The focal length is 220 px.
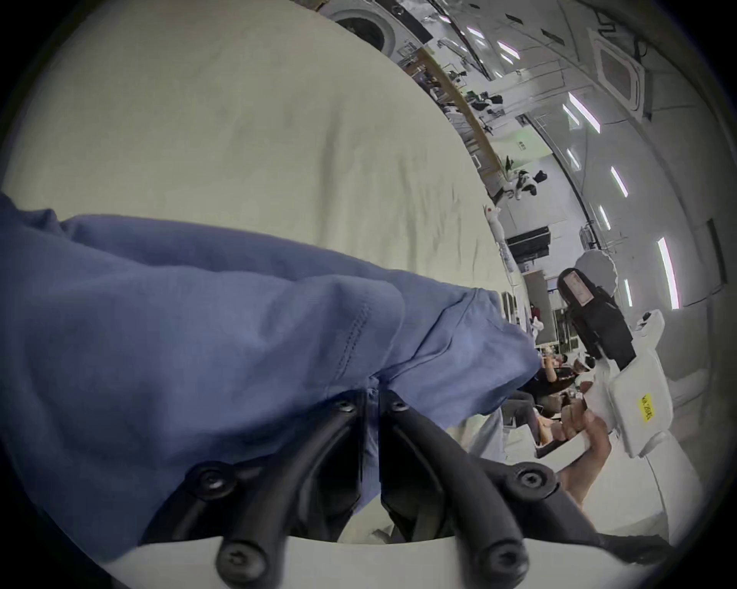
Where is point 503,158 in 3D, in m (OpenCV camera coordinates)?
(2.969, -3.019, 3.624)

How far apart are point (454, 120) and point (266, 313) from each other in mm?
4902

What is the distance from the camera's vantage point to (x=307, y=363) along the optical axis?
87 mm

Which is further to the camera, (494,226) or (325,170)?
(494,226)

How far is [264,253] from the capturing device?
9.5 centimetres

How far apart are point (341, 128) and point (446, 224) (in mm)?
193

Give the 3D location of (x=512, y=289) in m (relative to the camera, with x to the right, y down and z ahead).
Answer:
(0.452, -0.016, 0.592)

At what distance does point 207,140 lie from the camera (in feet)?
0.255

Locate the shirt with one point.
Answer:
(200, 318)

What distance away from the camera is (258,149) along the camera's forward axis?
0.102 meters

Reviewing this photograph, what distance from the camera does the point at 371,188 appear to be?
17.5 centimetres

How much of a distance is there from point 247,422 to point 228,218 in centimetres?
9.3

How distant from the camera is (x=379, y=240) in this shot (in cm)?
16.9

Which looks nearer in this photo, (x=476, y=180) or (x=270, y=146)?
(x=270, y=146)

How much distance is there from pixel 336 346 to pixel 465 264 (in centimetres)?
27.9

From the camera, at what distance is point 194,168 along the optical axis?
74 millimetres

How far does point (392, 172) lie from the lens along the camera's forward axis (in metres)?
0.209

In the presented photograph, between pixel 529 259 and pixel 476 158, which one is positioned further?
pixel 529 259
